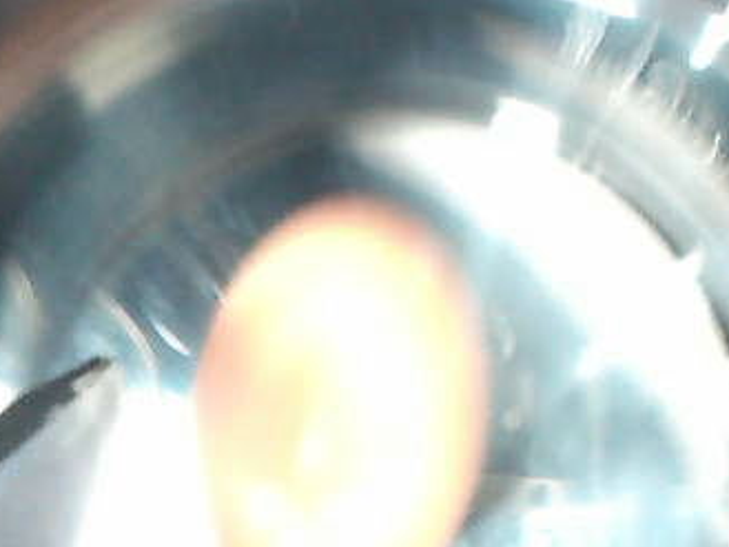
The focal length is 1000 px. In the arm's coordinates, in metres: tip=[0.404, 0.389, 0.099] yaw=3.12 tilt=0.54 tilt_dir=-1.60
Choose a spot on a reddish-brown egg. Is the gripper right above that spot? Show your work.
Reddish-brown egg: pixel (346, 417)
Where the gripper would land: (426, 382)
Offset right in the picture ≈ -0.011 m
Offset up in the picture ≈ -0.005 m
Picture right, in the arm's axes = (cos(yaw), sin(yaw)) = (cos(3.12), sin(3.12)) = (-1.000, 0.022)
Picture up, in the arm's axes = (-sin(yaw), cos(yaw)) = (-0.022, -1.000)
Move = offset right × picture right + offset up × picture up = -0.011 × (-1.000, 0.022) + (-0.005) × (-0.022, -1.000) = (0.011, 0.005) m
Target = tip + move = (0.404, 0.389) + (0.011, 0.005) = (0.415, 0.394) m
Length of the move = √(0.011² + 0.005²) = 0.012 m
Lined up (within 0.02 m)? 0.012 < 0.02, so yes
